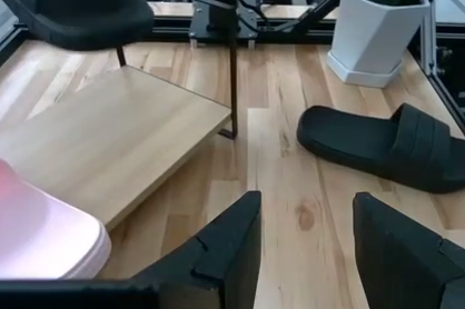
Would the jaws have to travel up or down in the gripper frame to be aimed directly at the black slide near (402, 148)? Down
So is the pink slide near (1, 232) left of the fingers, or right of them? Left
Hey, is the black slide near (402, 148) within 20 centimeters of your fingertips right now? No
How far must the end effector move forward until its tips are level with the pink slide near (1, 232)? Approx. 14.9 centimeters
